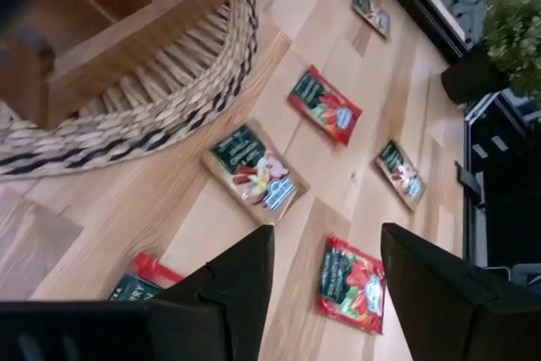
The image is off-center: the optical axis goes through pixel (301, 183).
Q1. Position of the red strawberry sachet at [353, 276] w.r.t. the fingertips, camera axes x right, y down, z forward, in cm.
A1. 3.5, 6.1, 17.1

